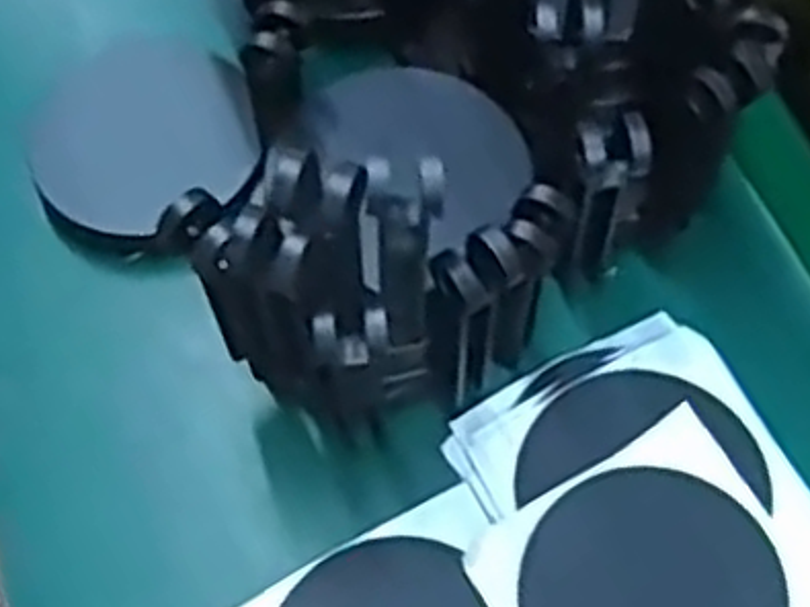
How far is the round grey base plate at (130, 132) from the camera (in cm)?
53.5
